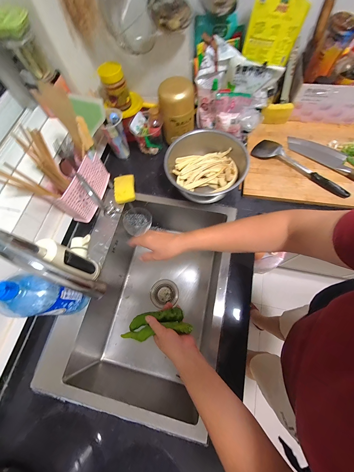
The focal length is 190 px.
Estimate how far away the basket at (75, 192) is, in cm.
57.5
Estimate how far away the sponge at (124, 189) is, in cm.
66.6
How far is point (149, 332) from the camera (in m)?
0.43
